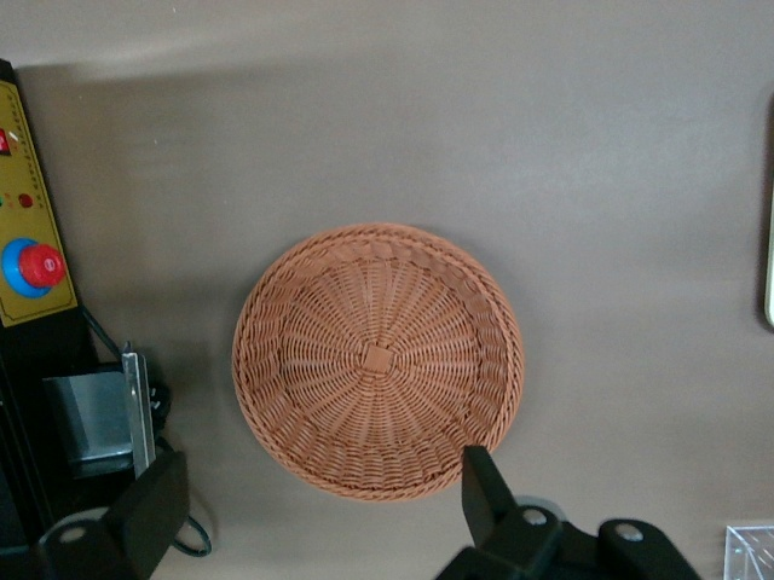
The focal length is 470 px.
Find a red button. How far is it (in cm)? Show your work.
Location: (41, 265)
Edge pixels: (19, 265), (64, 265)
Size in the image = 64 - 19 = 45 px
Actual size ≈ 4.3 cm
Distance from the camera = focal length × actual size / size in the image = 470 × 4.3 / 45 = 44.9 cm
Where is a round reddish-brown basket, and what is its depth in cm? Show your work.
Location: (380, 357)
Edge pixels: (232, 361), (523, 361)
Size in the image = 523 - 232 = 291 px
Actual size ≈ 28.9 cm
Distance from the camera = focal length × actual size / size in the image = 470 × 28.9 / 291 = 46.7 cm
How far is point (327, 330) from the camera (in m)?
0.51
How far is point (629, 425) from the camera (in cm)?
52.7
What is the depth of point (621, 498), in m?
0.54
